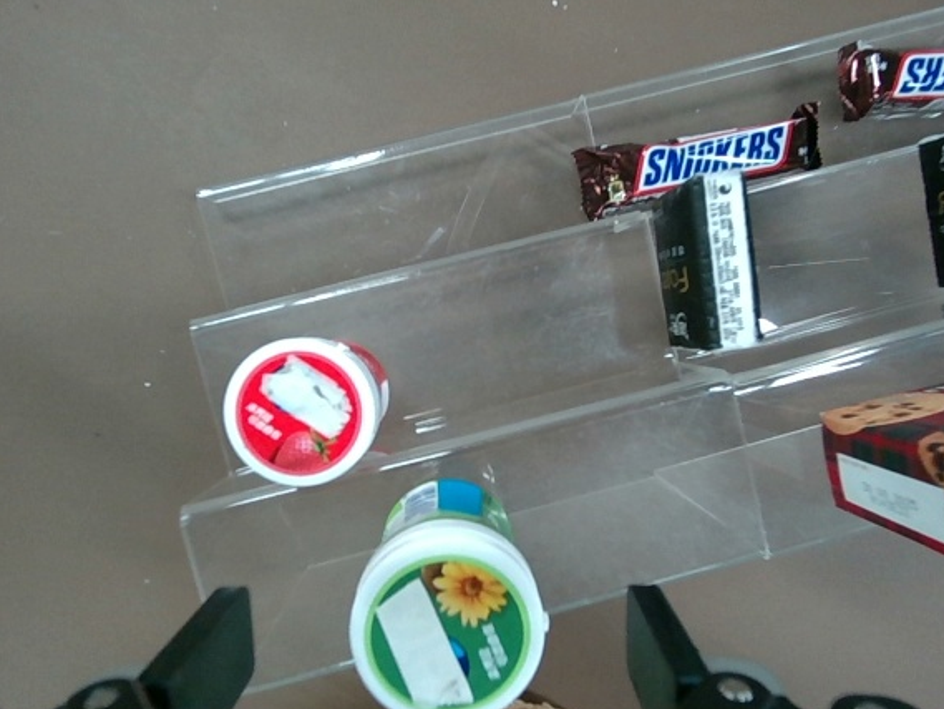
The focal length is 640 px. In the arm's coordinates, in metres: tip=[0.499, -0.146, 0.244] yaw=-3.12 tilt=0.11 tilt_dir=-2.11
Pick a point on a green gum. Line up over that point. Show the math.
Green gum: pixel (448, 616)
Where the gripper would land: (442, 566)
Offset right in the picture ≈ 0.002 m
Offset up in the picture ≈ -0.014 m
Picture right, in the arm's axes = (cos(yaw), sin(yaw)) = (cos(-3.12), sin(-3.12)) = (-1.000, -0.022)
Picture up, in the arm's axes = (-sin(yaw), cos(yaw)) = (0.022, -1.000)
Move = offset right · picture right + offset up · picture up = 0.002 · (-1.000, -0.022) + (-0.014) · (0.022, -1.000) = (-0.002, 0.014) m
Target = tip + move = (0.499, -0.146) + (-0.002, 0.014) = (0.497, -0.132) m
Length of the move = √((-0.002)² + 0.014²) = 0.014 m
Lined up before the move (within 0.02 m)? 0.014 < 0.02, so yes
